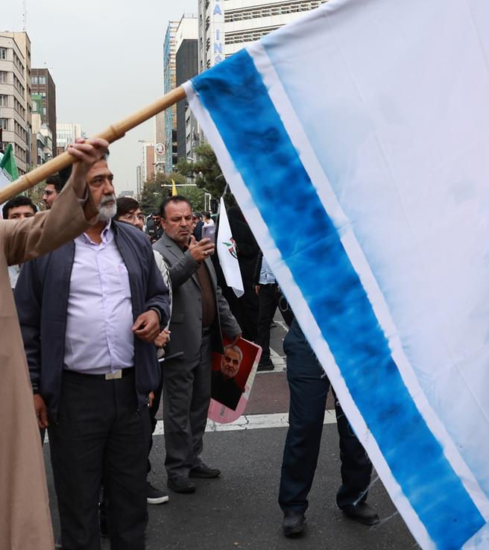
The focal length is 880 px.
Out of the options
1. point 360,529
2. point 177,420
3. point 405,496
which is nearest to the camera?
point 405,496

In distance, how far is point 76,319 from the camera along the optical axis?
3786 mm

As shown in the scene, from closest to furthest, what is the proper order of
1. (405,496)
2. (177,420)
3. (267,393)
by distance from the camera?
1. (405,496)
2. (177,420)
3. (267,393)

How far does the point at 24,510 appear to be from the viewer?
3207 mm

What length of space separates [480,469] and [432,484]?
19cm

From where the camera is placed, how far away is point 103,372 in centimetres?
381

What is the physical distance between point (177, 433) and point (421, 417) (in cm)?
279

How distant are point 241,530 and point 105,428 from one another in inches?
56.8

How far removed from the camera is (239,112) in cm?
328

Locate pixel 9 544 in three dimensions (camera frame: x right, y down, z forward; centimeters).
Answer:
(-84, 97, 321)

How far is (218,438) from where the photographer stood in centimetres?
690

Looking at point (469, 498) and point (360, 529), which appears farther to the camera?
point (360, 529)

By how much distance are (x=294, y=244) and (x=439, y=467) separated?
3.23ft

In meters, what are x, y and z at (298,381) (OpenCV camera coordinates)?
(0.29, 0.58, 4.77)

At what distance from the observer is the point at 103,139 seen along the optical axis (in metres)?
3.14

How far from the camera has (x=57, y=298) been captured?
3747 mm

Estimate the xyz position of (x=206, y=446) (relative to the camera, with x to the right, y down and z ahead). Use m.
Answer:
(-0.29, 1.30, 6.71)

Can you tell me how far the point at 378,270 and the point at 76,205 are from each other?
114cm

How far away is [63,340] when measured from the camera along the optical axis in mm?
3741

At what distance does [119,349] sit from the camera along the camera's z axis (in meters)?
3.83

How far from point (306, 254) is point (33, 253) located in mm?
1034

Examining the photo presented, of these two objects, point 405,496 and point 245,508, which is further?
point 245,508

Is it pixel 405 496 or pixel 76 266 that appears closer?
pixel 405 496
